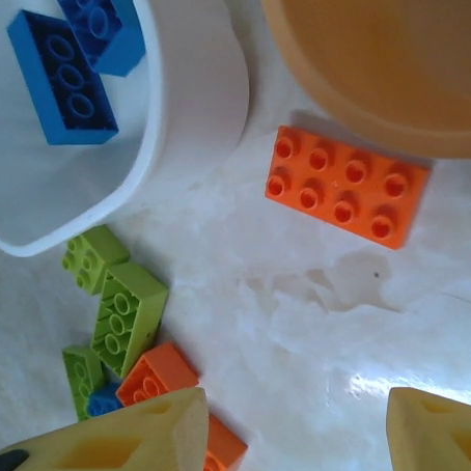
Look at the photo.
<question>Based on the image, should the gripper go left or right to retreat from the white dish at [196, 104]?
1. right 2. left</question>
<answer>1.</answer>
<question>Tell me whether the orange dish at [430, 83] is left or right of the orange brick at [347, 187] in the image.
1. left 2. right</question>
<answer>2.</answer>
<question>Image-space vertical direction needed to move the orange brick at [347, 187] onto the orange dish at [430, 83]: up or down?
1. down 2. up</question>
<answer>2.</answer>
